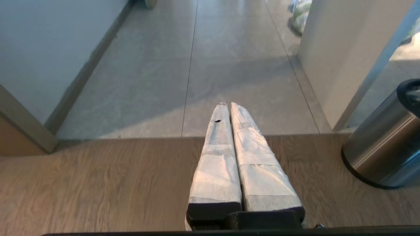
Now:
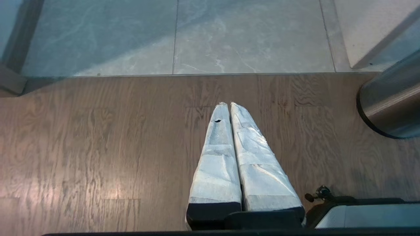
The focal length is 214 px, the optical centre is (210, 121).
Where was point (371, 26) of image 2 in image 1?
[338, 96]
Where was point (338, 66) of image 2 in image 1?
[321, 129]
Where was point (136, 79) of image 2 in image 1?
[150, 141]
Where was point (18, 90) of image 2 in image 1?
[49, 149]
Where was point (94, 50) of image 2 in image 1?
[117, 118]
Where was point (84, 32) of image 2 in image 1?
[111, 105]
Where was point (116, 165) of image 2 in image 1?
[125, 216]
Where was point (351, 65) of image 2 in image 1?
[331, 127]
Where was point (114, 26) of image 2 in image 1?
[135, 101]
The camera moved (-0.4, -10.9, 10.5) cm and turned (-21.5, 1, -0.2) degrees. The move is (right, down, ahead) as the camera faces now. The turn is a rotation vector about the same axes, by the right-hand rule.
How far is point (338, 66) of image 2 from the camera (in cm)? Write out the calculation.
Same point in image 1: (321, 129)
Lens distortion: small
Without the rotation = (321, 129) rotated by (21.5, -1, 0.2) degrees = (323, 47)
Shift in y = 47 - 66 = -19 px
Pixels from centre = 47 - 121 = -74 px
Depth = (focal length · move down - pixels from centre · move ahead) / shift = (214 · (-10.9) - (-74) · 10.5) / (-19) = (-2332.6 - (-777)) / (-19) = -1555.6 / (-19) = 81.9 cm
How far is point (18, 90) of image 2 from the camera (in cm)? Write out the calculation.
Same point in image 1: (49, 149)
Lens distortion: small
Without the rotation = (49, 149) rotated by (21.5, -1, 0.2) degrees = (39, 67)
Shift in y = 67 - 90 = -23 px
Pixels from centre = 67 - 121 = -54 px
Depth = (focal length · move down - pixels from centre · move ahead) / shift = (214 · (-10.9) - (-54) · 10.5) / (-23) = (-2332.6 - (-567)) / (-23) = -1765.6 / (-23) = 76.8 cm
